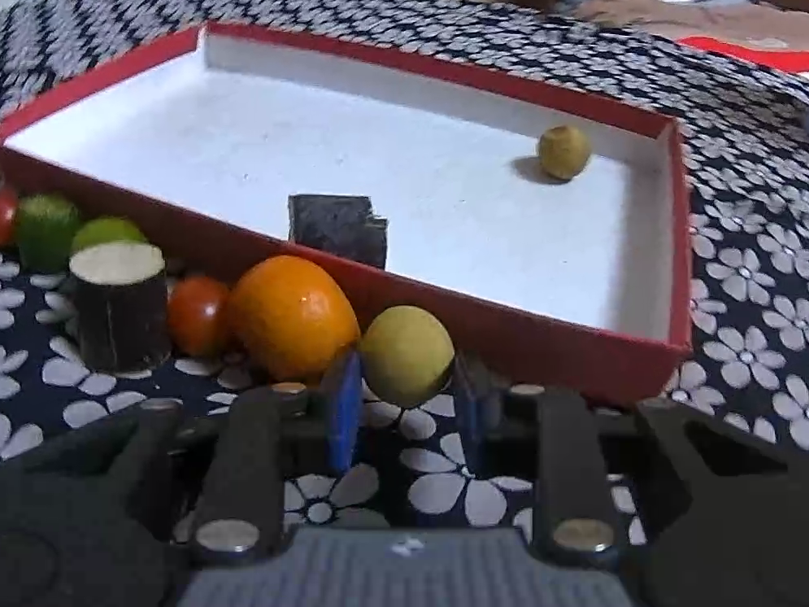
will need to grip the yellow fruit, how wide is it

around 2.4 cm

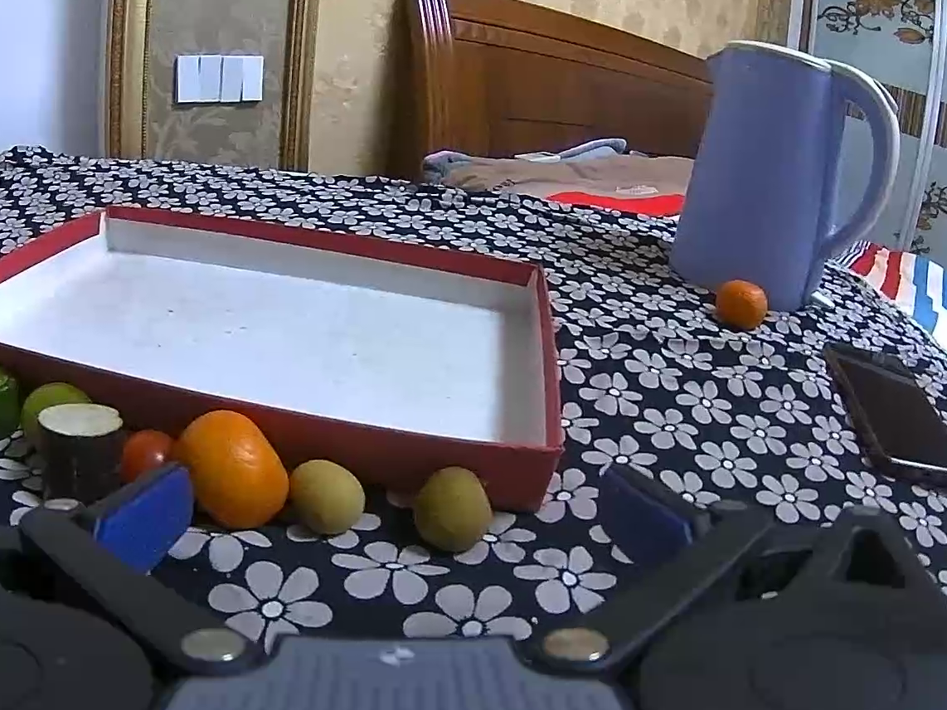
will need to grip the kiwi-like fruit, how wide is it

around 3.0 cm

